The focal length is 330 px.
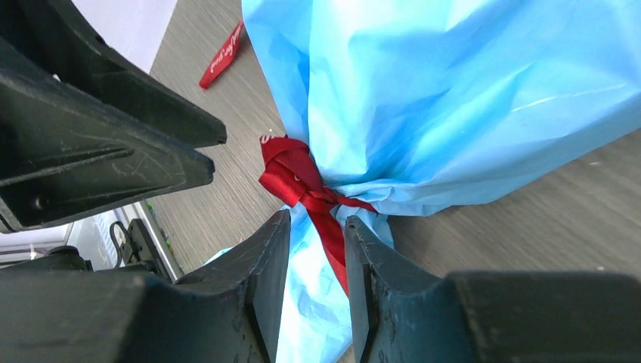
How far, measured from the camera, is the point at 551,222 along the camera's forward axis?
0.589 feet

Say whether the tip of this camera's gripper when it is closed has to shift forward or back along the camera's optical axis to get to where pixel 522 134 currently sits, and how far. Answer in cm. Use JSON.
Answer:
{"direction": "back", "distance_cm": 2.3}

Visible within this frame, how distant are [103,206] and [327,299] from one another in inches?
5.20

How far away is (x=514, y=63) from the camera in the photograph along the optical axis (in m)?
0.128

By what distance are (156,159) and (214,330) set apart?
4.38 inches

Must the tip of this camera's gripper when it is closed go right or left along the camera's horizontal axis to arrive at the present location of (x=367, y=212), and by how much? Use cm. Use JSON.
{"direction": "right", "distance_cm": 3.1}

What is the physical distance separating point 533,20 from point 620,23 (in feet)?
0.082

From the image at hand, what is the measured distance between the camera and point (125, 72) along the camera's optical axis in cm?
16.7

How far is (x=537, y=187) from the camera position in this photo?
184 mm

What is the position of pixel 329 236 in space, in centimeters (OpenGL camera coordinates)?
(0.4, -3.1, -18.9)

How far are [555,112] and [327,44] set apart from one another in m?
0.098

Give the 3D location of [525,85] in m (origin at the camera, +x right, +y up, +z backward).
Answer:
(0.079, 0.038, -0.125)

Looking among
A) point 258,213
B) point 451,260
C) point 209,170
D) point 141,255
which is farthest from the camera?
point 141,255

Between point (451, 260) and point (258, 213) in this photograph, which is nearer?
point (451, 260)

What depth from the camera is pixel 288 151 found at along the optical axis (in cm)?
18.4

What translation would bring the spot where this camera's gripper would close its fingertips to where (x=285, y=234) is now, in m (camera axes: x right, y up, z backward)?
(-0.012, -0.004, 0.017)

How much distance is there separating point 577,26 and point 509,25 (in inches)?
0.87

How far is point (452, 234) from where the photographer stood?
0.692 feet

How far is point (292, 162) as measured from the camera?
0.184m

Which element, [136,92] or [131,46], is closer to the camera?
[136,92]

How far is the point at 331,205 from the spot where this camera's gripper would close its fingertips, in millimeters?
40

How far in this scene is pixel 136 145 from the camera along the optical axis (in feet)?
0.458

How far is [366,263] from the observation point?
8.6 centimetres

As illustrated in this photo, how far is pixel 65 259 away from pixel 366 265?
399mm

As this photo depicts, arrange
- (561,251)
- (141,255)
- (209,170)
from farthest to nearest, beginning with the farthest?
(141,255) → (561,251) → (209,170)

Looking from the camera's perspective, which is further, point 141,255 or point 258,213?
point 141,255

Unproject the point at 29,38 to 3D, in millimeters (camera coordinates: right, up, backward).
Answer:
(-139, 68, -153)
